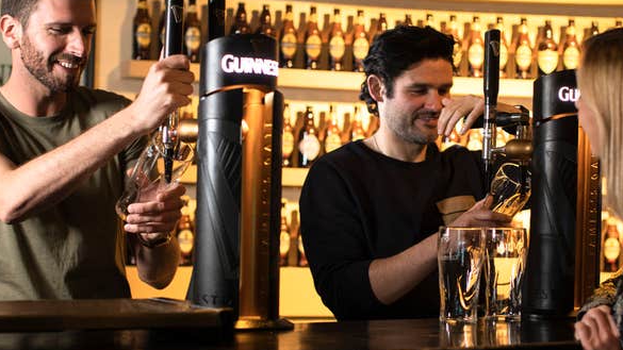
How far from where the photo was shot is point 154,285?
229 cm

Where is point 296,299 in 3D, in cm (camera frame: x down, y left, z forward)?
(53, 6, 443)

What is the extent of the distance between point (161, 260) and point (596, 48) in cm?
113

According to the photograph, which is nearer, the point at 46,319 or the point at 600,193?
the point at 46,319

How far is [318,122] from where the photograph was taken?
4828 millimetres

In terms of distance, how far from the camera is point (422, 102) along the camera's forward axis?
103 inches

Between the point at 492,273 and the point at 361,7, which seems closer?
the point at 492,273

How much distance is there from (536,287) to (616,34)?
75 cm

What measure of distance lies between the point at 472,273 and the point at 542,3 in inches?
124

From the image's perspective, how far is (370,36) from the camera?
191 inches

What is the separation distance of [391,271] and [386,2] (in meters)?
2.70

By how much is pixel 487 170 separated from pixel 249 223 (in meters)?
0.56

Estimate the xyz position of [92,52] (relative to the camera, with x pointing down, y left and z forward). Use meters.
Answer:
(-0.51, 0.91, 4.37)

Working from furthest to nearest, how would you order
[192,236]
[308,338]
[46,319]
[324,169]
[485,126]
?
[192,236] → [324,169] → [485,126] → [308,338] → [46,319]

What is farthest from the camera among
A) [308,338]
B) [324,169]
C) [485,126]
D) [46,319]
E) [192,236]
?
[192,236]

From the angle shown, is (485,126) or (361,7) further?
(361,7)

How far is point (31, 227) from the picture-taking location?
216 centimetres

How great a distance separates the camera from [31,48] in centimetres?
221

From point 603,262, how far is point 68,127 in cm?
335

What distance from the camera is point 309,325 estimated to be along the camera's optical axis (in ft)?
6.09

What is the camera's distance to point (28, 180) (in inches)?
75.6

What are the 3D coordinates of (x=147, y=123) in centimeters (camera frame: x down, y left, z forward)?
(-8, 26, 170)

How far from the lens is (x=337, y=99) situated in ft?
15.5
